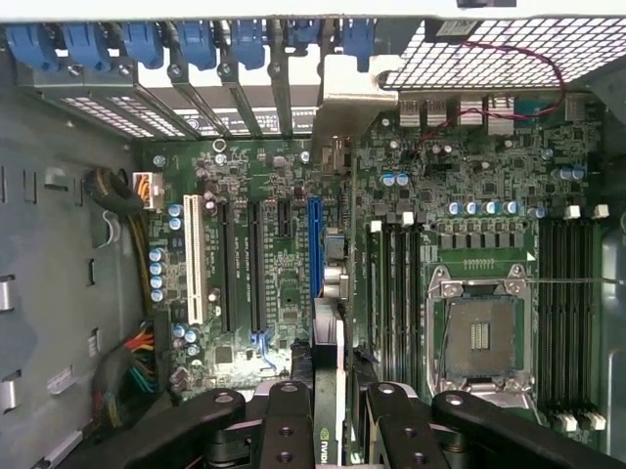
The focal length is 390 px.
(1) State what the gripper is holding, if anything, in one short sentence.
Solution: The gripper is holding an NVIDIA graphics card.
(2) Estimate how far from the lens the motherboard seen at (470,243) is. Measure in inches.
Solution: 10.5
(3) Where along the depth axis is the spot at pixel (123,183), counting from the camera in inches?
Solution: 9.0
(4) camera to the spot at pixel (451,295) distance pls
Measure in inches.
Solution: 10.5
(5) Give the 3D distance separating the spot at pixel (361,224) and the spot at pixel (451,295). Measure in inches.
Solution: 3.2
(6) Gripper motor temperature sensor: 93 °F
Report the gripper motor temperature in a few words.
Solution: 93 °F
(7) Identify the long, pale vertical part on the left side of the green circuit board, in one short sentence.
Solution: It is a white expansion card slot.
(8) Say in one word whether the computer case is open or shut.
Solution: Open
